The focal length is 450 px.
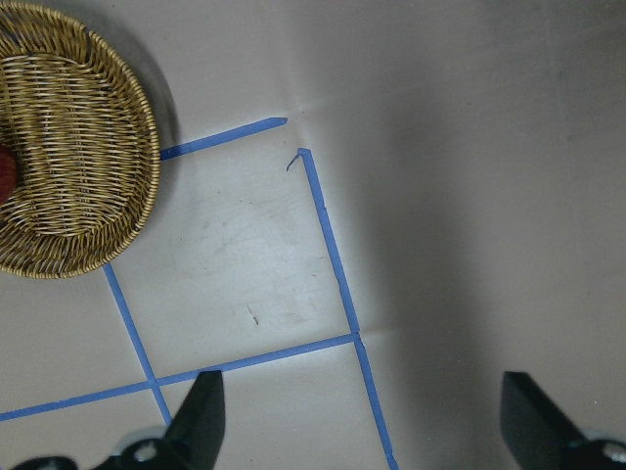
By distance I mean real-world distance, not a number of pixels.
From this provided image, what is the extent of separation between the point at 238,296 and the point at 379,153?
0.684 ft

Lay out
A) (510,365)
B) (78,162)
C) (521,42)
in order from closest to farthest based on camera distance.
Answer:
1. (521,42)
2. (78,162)
3. (510,365)

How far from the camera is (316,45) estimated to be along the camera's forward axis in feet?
1.37

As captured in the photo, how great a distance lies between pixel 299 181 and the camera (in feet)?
1.47

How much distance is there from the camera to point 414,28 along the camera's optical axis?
410mm

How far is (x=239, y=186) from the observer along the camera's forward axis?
1.489 ft

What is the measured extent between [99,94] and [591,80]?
46.1 cm

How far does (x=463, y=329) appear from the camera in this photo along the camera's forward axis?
1.560 ft

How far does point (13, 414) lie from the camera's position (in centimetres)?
53.2

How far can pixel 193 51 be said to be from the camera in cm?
42.6

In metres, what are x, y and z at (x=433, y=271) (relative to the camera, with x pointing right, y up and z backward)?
(0.119, -0.038, -0.463)

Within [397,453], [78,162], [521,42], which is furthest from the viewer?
[397,453]

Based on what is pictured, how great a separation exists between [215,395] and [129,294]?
1.282 ft

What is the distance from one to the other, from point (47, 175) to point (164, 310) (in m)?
0.18

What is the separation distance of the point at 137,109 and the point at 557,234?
41.9cm

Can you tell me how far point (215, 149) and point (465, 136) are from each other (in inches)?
9.50

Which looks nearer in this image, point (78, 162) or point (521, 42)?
point (521, 42)

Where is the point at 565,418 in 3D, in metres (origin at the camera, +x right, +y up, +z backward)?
(0.064, -0.047, -0.116)

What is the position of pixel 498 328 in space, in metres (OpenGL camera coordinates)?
(0.189, -0.099, -0.473)

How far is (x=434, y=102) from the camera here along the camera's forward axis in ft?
1.39

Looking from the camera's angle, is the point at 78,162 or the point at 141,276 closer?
the point at 78,162

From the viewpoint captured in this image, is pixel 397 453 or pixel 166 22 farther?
pixel 397 453

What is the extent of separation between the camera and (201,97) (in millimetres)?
435
